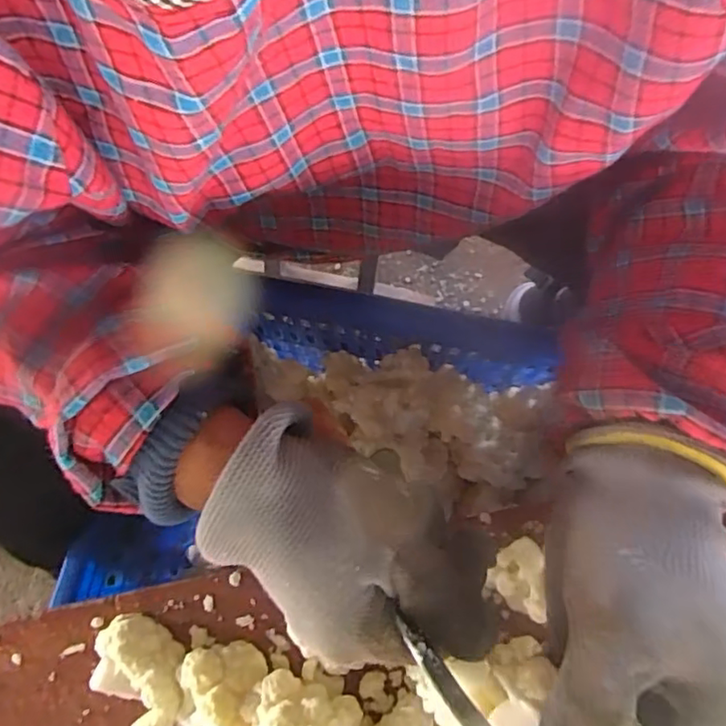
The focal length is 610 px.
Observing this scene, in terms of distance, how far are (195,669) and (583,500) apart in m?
0.201

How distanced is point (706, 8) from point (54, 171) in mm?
193

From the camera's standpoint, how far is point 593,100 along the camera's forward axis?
0.688ft

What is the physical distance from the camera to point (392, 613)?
21.9cm

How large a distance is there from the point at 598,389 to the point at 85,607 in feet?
0.962

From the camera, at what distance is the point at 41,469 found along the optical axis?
42.9 cm

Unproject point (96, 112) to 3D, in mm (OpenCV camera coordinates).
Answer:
(-96, -90, 218)

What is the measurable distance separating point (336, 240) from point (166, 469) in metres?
0.167

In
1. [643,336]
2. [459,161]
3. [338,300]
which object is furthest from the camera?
[338,300]

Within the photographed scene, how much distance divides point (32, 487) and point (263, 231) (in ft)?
0.816

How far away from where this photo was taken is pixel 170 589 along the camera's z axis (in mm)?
345

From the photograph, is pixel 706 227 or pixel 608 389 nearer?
pixel 608 389

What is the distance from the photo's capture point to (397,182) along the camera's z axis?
0.971 ft

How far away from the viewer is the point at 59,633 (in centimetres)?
33.5

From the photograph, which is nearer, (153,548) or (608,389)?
(608,389)

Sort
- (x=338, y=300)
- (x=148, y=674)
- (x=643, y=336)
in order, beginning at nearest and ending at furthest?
(x=643, y=336)
(x=148, y=674)
(x=338, y=300)

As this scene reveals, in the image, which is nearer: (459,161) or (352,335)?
(459,161)

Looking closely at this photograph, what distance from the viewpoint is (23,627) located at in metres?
0.336

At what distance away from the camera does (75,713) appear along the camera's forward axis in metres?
0.325

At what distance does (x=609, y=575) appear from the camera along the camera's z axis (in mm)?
200

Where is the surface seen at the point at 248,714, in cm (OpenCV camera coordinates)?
(-5.3, 16.4, 28.9)

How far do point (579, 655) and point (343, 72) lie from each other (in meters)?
0.219

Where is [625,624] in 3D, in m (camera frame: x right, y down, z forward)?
(0.083, 0.083, 0.195)
